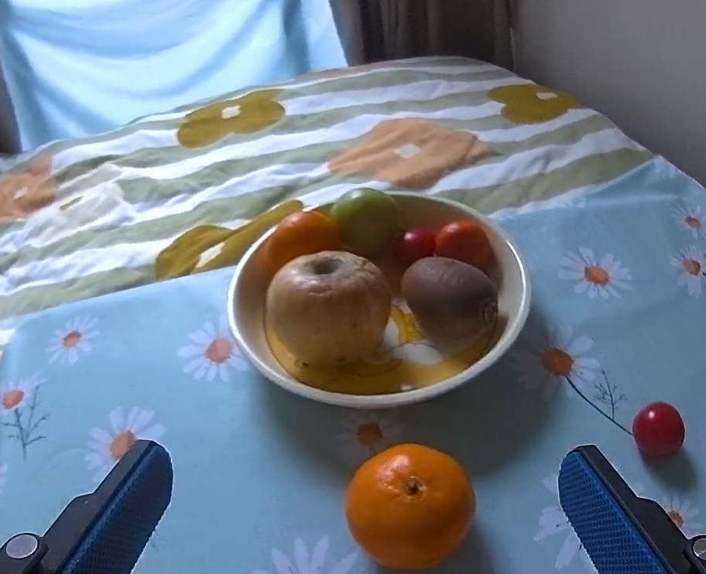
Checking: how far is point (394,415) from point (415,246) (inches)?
5 in

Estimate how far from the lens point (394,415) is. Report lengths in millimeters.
274 mm

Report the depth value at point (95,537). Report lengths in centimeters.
7 cm

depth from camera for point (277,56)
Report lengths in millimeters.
1445 mm

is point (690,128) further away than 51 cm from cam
Yes

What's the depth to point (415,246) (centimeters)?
34 cm

